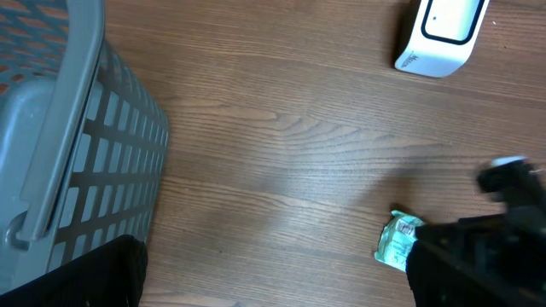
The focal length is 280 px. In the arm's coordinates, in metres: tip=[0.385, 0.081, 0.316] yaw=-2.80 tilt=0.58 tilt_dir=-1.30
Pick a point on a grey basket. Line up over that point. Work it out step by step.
Grey basket: pixel (74, 112)
Spot straight below the gripper: (263, 202)
Offset right in the image ≈ -0.098 m
Offset up in the image ≈ 0.058 m
Image right, in the arm's axes = (cos(yaw), sin(yaw)) = (cos(-2.80), sin(-2.80)) = (-0.942, -0.335)
Image up, in the arm's axes = (-sin(yaw), cos(yaw)) = (0.335, -0.942)
Move = offset right × image right + offset up × image up = -0.098 × (-0.942, -0.335) + 0.058 × (0.335, -0.942) = (0.112, -0.022) m
New position = tip + move = (0.385, 0.081) + (0.112, -0.022) = (0.497, 0.059) m
Distance to move = √(0.112² + (-0.022)²) = 0.114 m
Lined up before the move (within 0.02 m)? 0.114 ≥ 0.02, so no
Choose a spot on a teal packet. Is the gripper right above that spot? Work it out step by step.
Teal packet: pixel (397, 240)
Spot straight below the gripper: (263, 202)
Offset right in the image ≈ 0.193 m
Offset up in the image ≈ -0.051 m
Image right, in the arm's axes = (cos(yaw), sin(yaw)) = (cos(-2.80), sin(-2.80)) = (-0.942, -0.335)
Image up, in the arm's axes = (-sin(yaw), cos(yaw)) = (0.335, -0.942)
Move = offset right × image right + offset up × image up = 0.193 × (-0.942, -0.335) + (-0.051) × (0.335, -0.942) = (-0.199, -0.017) m
New position = tip + move = (0.385, 0.081) + (-0.199, -0.017) = (0.186, 0.064) m
Distance to move = √((-0.199)² + (-0.017)²) = 0.200 m
Lined up (within 0.02 m)? 0.200 ≥ 0.02, so no
